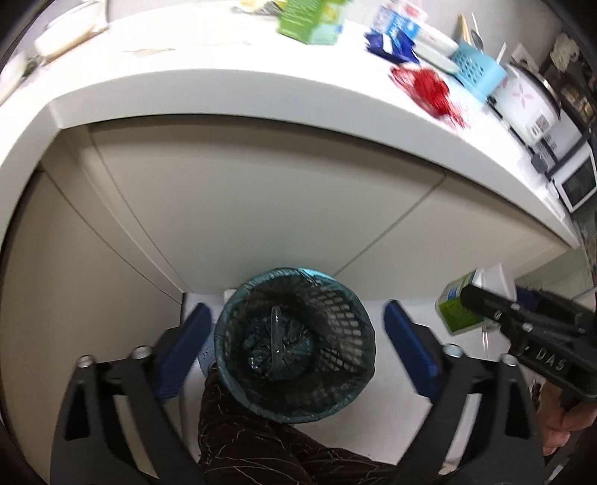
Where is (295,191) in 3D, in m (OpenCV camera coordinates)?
(-0.001, -0.060, 0.252)

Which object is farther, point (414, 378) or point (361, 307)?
point (361, 307)

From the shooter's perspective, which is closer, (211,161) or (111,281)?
(211,161)

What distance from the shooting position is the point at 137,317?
1.201ft

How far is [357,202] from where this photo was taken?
0.269 meters

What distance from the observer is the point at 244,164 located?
0.685ft

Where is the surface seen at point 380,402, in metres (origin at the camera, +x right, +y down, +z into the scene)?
(0.372, 0.693, 0.789)

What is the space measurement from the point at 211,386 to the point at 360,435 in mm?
686

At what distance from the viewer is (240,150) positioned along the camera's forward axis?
19.2 cm

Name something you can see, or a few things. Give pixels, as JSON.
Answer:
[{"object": "blue basket", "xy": [473, 70]}]

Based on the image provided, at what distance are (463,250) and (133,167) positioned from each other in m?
0.595

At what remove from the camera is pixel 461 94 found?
0.894ft

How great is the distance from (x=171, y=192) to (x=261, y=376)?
0.457m

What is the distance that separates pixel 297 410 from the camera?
31.4cm

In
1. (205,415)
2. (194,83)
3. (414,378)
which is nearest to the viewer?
(414,378)

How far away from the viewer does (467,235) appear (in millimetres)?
344

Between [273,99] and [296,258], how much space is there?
330 millimetres

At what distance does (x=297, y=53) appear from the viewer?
0.134 m
